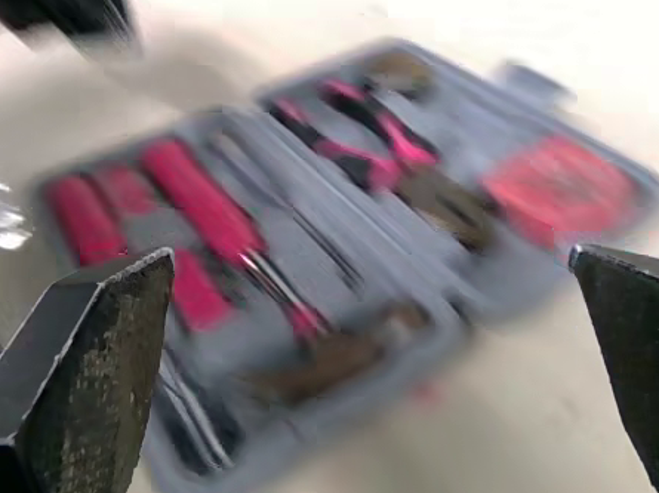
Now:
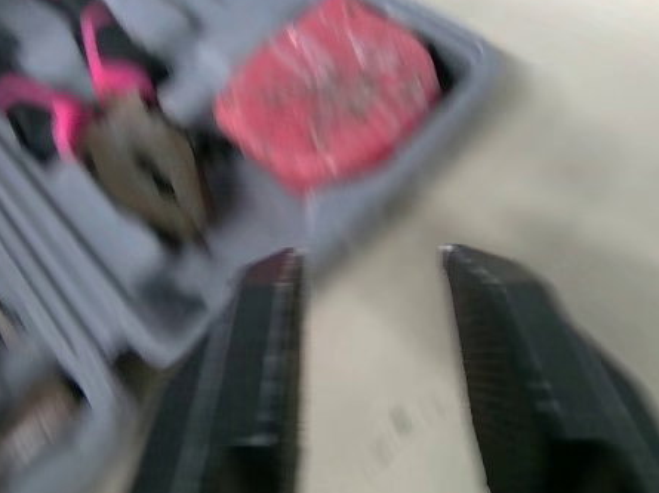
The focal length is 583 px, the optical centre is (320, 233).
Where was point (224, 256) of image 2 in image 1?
[507, 259]
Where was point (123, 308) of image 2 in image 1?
[451, 274]
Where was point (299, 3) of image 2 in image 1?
[528, 139]
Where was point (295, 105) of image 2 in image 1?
[546, 188]
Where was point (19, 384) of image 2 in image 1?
[381, 306]
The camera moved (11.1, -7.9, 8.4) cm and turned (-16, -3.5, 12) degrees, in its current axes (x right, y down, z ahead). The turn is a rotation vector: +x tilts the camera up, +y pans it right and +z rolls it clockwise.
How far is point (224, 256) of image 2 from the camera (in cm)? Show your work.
Match in image 1: (507, 259)
Lens distortion: small
Corrected for the turn = (507, 259) rotated by (16, 3.5, -12) degrees = (539, 47)
Disparity in x = 539 − 224 = 315 px
Pixels from centre = 539 − 320 = 219 px
Depth = (focal length × move right − pixels from centre × move ahead) ÷ disparity = (583 × 11.1 − 219 × 8.4) ÷ 315 = (6471.3 − 1839.6) ÷ 315 = 4631.7 ÷ 315 = 14.7 cm
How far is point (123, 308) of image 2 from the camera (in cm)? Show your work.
Match in image 1: (451, 274)
Lens distortion: small
Corrected for the turn = (451, 274) rotated by (16, 3.5, -12) degrees = (481, 76)
Disparity in x = 481 − 123 = 358 px
Pixels from centre = 481 − 320 = 161 px
Depth = (focal length × move right − pixels from centre × move ahead) ÷ disparity = (583 × 11.1 − 161 × 8.4) ÷ 358 = (6471.3 − 1352.4) ÷ 358 = 5118.9 ÷ 358 = 14.3 cm
